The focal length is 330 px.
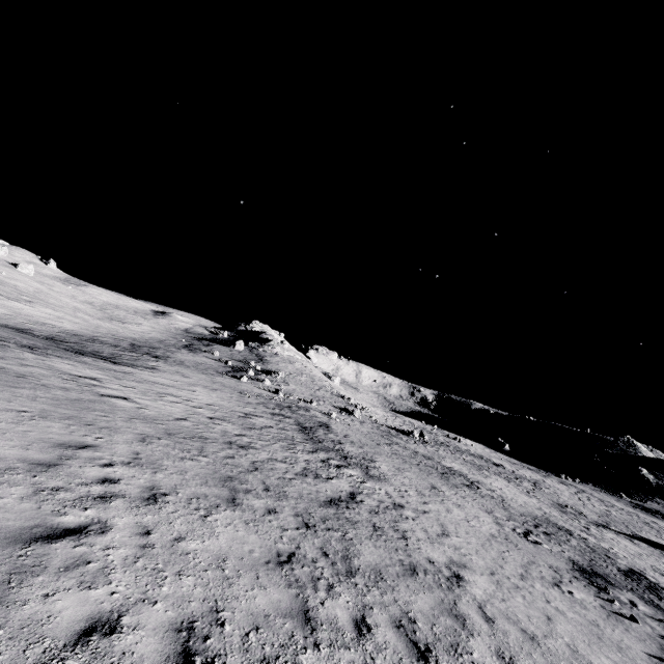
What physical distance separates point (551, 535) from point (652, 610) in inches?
293

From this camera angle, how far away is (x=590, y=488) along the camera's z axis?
240 ft

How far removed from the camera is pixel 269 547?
7195 millimetres

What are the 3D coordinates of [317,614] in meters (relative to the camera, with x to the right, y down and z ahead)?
(-0.23, 4.73, 5.55)

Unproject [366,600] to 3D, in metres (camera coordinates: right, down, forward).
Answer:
(0.70, 5.39, 6.67)

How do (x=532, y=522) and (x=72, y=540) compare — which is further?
(x=532, y=522)

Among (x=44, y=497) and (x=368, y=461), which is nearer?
(x=44, y=497)

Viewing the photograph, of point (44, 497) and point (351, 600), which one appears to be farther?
point (351, 600)

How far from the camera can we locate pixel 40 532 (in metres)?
4.85

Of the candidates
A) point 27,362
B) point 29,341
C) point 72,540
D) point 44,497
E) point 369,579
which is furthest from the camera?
point 29,341

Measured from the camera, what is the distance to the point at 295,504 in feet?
34.4

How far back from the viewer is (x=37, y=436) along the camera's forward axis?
7.92 metres

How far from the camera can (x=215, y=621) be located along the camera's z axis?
4.48 meters

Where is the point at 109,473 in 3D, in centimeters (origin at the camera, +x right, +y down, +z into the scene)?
(-505, 321, 753)

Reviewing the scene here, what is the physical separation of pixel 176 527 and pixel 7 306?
53497 mm

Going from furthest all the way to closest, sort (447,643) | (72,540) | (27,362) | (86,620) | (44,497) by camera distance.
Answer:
(27,362), (447,643), (44,497), (72,540), (86,620)

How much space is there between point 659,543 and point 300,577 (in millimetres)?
49302

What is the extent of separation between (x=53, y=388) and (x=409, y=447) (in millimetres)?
38400

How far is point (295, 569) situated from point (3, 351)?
17336 mm

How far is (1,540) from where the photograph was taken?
14.5ft

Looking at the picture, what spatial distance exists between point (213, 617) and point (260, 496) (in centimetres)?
564

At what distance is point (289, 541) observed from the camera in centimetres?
790

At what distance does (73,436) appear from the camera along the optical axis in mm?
8742
